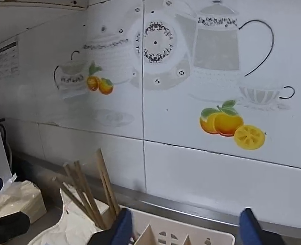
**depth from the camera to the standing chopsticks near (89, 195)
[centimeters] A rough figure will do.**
Approx. 28 cm.

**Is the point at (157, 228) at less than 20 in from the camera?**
Yes.

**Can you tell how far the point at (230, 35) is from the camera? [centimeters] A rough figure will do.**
Approx. 28 cm.

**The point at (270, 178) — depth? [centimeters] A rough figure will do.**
Approx. 30 cm.

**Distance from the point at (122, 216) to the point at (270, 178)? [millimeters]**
Approx. 274 mm.

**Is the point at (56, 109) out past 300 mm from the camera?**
Yes.

